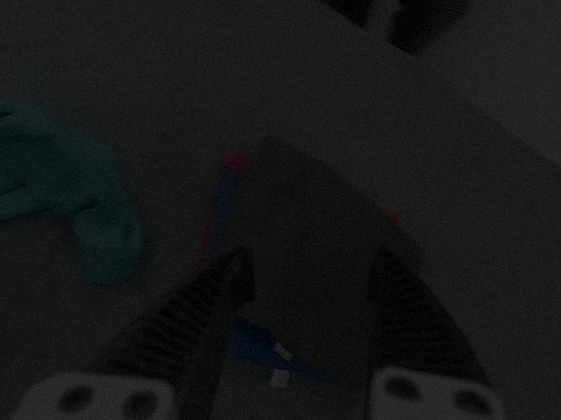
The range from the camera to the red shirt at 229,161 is 346 mm.
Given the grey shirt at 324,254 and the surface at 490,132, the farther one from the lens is the surface at 490,132.
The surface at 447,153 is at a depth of 446 mm.
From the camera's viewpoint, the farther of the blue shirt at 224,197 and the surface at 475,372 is the blue shirt at 224,197.
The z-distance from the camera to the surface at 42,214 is 299 mm.
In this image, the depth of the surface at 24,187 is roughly 294 mm.
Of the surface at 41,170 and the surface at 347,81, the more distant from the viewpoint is the surface at 347,81.
